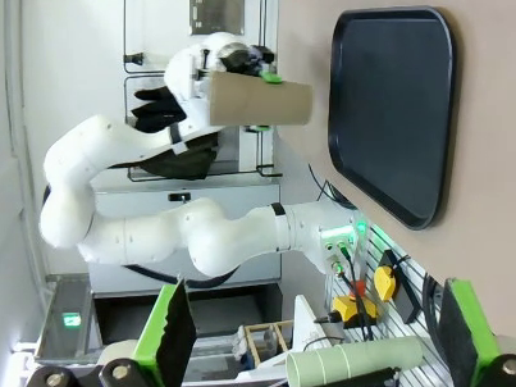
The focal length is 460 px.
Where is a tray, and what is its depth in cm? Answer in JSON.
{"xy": [392, 103], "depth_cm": 60.2}
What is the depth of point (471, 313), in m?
0.12
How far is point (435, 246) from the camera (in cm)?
52.4
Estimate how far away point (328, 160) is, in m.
0.85
